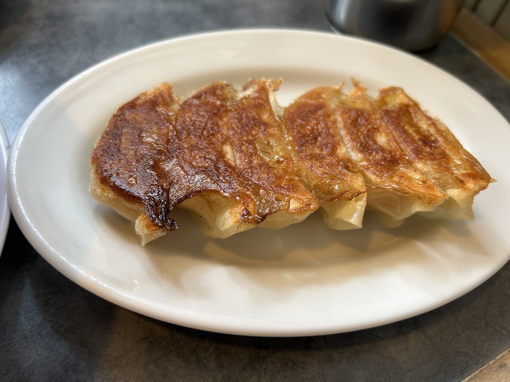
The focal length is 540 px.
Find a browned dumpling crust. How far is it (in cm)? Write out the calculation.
Pixel: (279, 158)
Edges: (92, 158), (487, 173)
Span in the image = sqrt((487 - 92)^2 + (173 - 158)^2) = 395 px
Physical span: about 16.8 cm
Distance from the camera = focal length * physical span / span in the image = 540 * 16.8 / 395 = 23.0 cm
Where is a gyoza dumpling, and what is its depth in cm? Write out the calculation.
Pixel: (324, 158)
Edges: (301, 96), (349, 228)
Span in the image = sqrt((349 - 301)^2 + (228 - 96)^2) = 140 px
Physical span: about 6.1 cm
Distance from the camera = focal length * physical span / span in the image = 540 * 6.1 / 140 = 23.5 cm
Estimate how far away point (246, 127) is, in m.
0.239
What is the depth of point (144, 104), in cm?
24.2
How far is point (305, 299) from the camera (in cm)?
21.4
